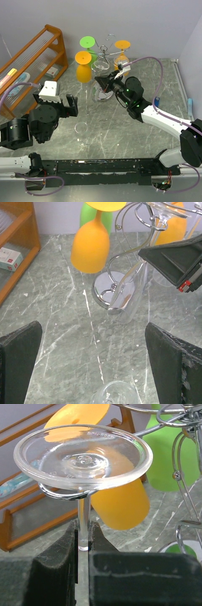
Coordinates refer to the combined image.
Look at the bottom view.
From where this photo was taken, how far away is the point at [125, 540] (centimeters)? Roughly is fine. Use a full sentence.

The point at [125, 540] appears at a camera distance of 46 cm.

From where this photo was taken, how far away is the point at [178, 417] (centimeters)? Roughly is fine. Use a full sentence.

The point at [178, 417] appears at a camera distance of 14 cm.

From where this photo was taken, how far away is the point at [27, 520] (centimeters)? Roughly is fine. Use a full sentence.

The point at [27, 520] appears at a camera distance of 62 cm.

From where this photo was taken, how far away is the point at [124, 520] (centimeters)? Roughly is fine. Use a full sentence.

The point at [124, 520] appears at a camera distance of 26 cm.

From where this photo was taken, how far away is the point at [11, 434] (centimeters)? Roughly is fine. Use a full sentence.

The point at [11, 434] appears at a camera distance of 38 cm.

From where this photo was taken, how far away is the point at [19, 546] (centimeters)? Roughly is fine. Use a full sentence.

The point at [19, 546] appears at a camera distance of 56 cm.

